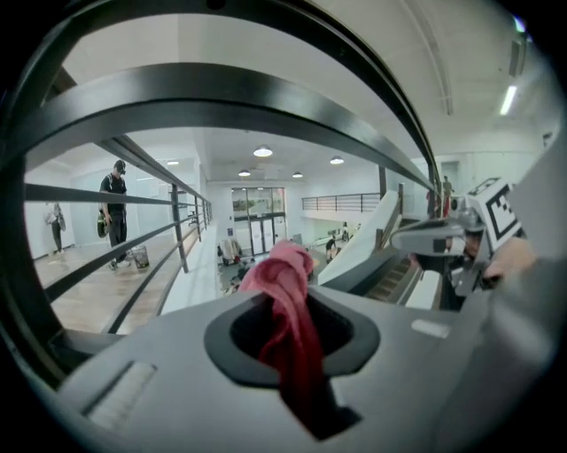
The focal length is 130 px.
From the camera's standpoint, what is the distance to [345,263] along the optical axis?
2.531 meters

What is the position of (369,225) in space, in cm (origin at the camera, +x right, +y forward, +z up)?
(206.6, 292.2, -14.5)

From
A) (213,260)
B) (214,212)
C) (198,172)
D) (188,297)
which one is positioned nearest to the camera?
(188,297)

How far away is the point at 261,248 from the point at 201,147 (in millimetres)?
6639

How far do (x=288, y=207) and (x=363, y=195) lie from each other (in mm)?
4612

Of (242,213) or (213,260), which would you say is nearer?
(213,260)

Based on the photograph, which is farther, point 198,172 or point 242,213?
point 242,213

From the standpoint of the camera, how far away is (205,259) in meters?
1.349

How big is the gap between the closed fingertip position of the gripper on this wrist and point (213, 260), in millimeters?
1518

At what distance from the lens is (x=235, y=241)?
6.817 meters

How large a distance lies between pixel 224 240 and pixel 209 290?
249.72 inches

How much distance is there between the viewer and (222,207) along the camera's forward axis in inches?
259.93

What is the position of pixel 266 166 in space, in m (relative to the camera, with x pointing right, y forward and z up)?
(-0.856, 5.894, 2.431)

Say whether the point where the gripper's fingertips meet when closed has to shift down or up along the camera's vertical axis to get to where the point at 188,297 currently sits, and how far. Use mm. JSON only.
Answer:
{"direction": "down", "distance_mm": 482}

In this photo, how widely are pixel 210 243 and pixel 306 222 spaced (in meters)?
7.812

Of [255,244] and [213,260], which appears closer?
[213,260]

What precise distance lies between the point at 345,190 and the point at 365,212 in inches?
57.95

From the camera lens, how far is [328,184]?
22.852ft

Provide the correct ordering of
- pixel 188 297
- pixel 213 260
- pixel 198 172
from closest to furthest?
1. pixel 188 297
2. pixel 213 260
3. pixel 198 172

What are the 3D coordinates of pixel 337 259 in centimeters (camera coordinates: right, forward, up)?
(104.0, 244.6, -79.4)

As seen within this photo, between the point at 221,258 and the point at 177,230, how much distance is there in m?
6.438

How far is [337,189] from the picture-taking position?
6.482 m

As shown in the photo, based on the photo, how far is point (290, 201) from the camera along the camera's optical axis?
338.59 inches

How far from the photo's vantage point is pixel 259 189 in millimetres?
7779

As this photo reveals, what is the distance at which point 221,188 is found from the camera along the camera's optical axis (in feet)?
21.248

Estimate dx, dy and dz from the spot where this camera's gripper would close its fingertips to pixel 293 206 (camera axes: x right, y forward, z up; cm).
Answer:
(58.1, 863.1, 89.4)
